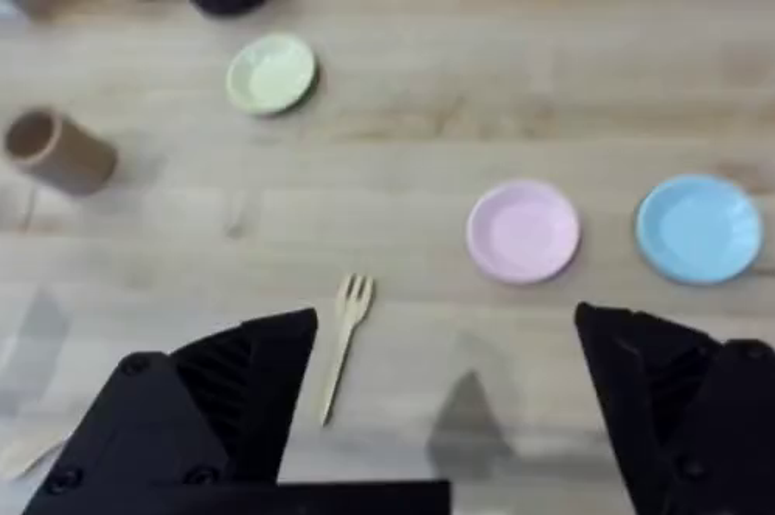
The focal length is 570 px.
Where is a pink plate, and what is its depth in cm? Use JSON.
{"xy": [521, 233], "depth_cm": 40.9}
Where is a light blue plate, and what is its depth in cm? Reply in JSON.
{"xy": [699, 227], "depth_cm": 38.8}
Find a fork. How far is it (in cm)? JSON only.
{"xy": [342, 345], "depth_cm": 41.3}
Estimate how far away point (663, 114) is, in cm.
42.6
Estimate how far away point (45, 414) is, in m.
0.44
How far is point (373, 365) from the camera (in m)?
0.40
